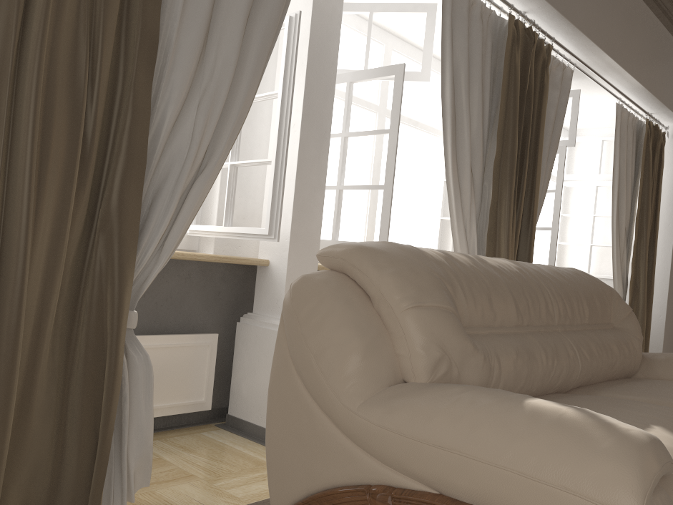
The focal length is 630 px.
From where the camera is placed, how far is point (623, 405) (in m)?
1.89

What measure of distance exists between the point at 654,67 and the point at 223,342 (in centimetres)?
387

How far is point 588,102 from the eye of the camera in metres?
5.20

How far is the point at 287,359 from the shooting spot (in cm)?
175

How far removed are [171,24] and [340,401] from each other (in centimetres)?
123

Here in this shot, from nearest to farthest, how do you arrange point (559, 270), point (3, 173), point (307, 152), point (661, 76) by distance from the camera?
1. point (3, 173)
2. point (559, 270)
3. point (307, 152)
4. point (661, 76)

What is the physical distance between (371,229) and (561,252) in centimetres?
290

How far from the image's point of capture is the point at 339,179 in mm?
3249

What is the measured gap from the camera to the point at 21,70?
5.09ft

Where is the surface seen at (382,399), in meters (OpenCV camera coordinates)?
(0.11, 0.35, 1.52)

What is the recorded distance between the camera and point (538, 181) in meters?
3.63

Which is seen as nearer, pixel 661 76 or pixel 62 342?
pixel 62 342

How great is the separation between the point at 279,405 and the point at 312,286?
0.34 metres

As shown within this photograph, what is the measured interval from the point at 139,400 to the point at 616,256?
4.23 meters

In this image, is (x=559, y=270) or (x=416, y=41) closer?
(x=559, y=270)

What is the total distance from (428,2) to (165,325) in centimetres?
225

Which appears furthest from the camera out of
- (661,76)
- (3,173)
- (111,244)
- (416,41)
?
(661,76)

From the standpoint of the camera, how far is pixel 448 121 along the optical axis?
122 inches

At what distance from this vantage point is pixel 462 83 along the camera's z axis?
314 centimetres

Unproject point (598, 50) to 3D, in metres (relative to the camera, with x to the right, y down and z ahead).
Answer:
(1.65, -1.27, 4.03)

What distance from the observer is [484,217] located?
348cm

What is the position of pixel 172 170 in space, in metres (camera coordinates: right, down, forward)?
(-0.51, -0.26, 1.97)

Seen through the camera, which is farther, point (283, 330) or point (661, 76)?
point (661, 76)
